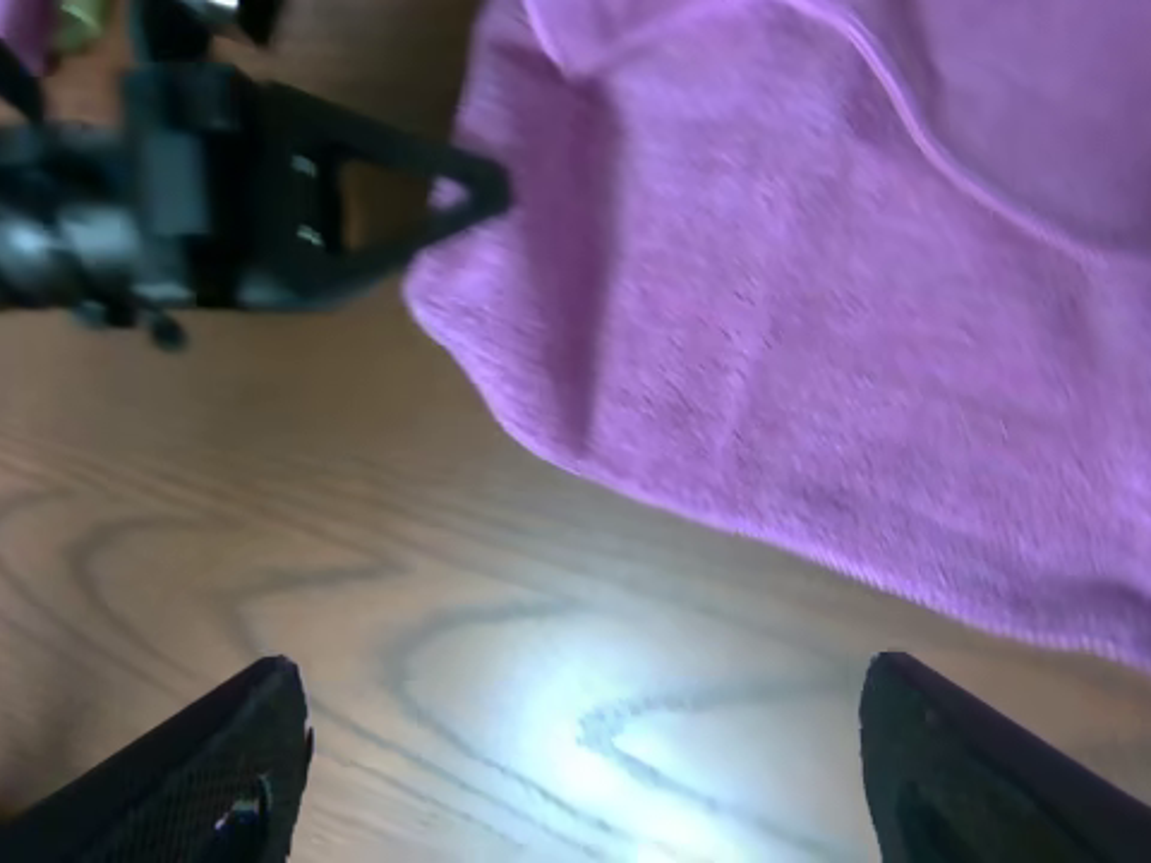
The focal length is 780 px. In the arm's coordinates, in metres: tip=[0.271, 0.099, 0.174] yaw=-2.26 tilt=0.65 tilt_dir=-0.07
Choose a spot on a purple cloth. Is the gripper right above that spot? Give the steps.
Purple cloth: pixel (898, 298)
Where the gripper would land: (796, 574)
Offset right in the picture ~ 0.034 m
Offset up in the picture ~ 0.092 m
Picture right, in the arm's axes = (cos(yaw), sin(yaw)) = (cos(-2.26), sin(-2.26)) = (-0.636, -0.772)
Picture up, in the arm's axes = (-sin(yaw), cos(yaw)) = (0.772, -0.636)
Move = offset right * picture right + offset up * picture up = 0.034 * (-0.636, -0.772) + 0.092 * (0.772, -0.636) = (0.049, -0.085) m
Target = tip + move = (0.271, 0.099) + (0.049, -0.085) = (0.320, 0.014) m
Distance to move = sqrt(0.049**2 + (-0.085)**2) = 0.098 m
Lined up (within 0.02 m)? 0.098 >= 0.02, so no
